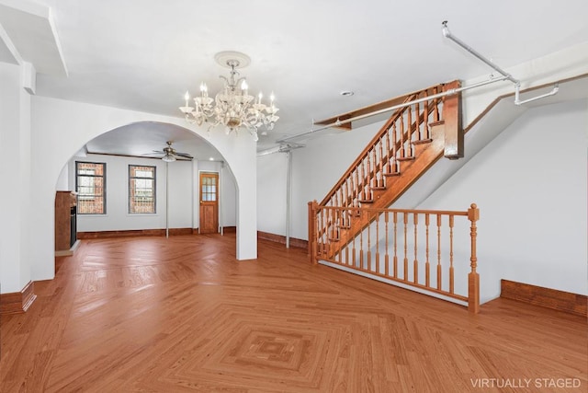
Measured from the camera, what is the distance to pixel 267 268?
5.14 m

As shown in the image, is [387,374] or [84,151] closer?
[387,374]

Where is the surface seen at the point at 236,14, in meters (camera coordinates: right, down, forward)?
(-0.44, -1.40, 2.37)

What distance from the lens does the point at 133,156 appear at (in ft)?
32.4

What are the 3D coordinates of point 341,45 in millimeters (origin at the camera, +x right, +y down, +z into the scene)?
(442, -1409, 2875)

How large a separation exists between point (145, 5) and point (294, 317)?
290 cm

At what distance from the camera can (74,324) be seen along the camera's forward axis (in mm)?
2822

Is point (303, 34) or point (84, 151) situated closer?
point (303, 34)

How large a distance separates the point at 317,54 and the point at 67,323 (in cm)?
348

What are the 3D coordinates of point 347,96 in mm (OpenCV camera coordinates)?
(746, -1391, 4270)

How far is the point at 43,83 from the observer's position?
383 centimetres

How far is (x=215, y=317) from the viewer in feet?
9.79

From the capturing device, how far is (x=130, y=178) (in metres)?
9.93

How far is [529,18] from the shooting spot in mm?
2426

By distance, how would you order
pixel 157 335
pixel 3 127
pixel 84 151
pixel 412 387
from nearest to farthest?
pixel 412 387 < pixel 157 335 < pixel 3 127 < pixel 84 151

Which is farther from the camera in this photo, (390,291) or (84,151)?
(84,151)

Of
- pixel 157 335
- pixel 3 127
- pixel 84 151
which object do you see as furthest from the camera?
pixel 84 151

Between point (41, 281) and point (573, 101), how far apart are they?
7.21 meters

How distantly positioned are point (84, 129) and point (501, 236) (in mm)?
6177

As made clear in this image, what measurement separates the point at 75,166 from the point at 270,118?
8609mm

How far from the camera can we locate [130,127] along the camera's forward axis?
20.1 feet

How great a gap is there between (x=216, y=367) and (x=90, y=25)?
9.33ft

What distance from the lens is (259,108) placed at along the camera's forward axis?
311 cm
